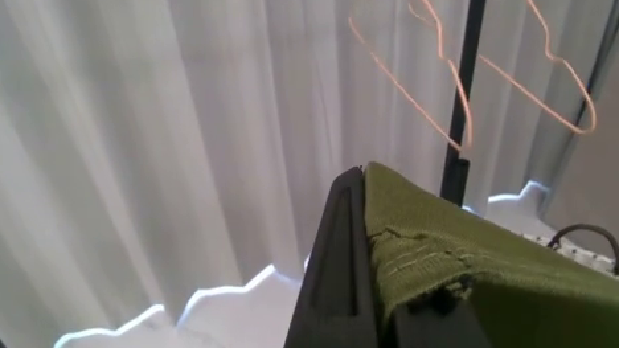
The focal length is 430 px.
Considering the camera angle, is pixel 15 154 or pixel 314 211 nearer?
pixel 15 154

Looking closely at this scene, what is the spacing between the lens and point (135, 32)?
985 mm

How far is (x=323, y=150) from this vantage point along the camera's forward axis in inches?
50.98

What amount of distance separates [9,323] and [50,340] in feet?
0.472

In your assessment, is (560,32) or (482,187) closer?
(560,32)

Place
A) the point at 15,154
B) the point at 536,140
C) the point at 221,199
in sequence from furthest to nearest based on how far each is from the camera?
1. the point at 536,140
2. the point at 221,199
3. the point at 15,154

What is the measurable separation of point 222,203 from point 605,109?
1278mm

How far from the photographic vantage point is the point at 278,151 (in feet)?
4.046

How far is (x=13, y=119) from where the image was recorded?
977mm

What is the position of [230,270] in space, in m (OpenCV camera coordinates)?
(-0.255, 0.319, 1.411)

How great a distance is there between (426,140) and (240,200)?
654 millimetres

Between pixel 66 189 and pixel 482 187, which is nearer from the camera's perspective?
pixel 66 189

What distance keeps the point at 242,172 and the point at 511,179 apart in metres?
1.108

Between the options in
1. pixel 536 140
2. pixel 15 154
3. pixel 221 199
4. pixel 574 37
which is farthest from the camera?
pixel 536 140

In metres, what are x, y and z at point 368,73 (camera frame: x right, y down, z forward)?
(0.172, -0.286, 1.234)

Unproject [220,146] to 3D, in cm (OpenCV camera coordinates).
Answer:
(-23.9, -7.4, 118.6)

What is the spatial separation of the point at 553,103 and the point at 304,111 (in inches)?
38.90

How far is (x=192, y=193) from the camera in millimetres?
1236

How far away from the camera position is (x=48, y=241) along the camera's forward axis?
114.7cm

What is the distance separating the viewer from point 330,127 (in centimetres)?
125.1

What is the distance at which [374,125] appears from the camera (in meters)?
1.331

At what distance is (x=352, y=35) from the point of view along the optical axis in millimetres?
1156

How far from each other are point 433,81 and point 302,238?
65.5 centimetres
